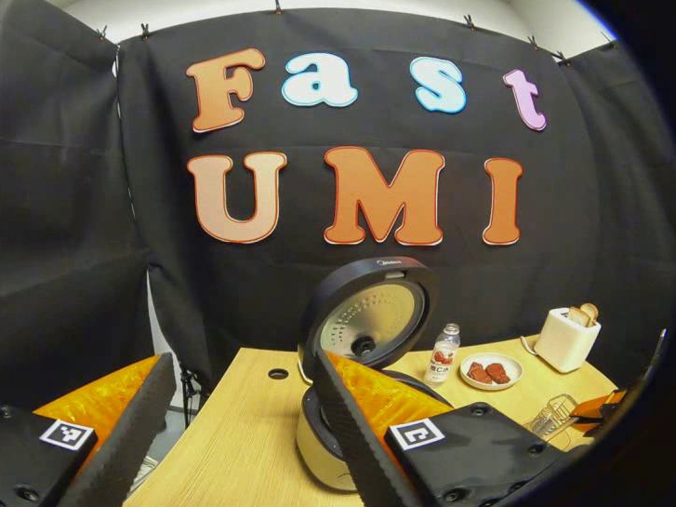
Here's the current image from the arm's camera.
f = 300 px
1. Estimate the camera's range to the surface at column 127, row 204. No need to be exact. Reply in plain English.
Roughly 32 inches.
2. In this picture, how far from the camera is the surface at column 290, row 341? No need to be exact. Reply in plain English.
Depth: 39 inches.
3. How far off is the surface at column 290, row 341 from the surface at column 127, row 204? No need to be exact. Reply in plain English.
Best guess: 31 inches.
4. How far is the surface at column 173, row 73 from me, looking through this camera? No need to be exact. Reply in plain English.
Its depth is about 29 inches.
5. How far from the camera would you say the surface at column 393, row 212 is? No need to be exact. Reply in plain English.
The depth is 34 inches.
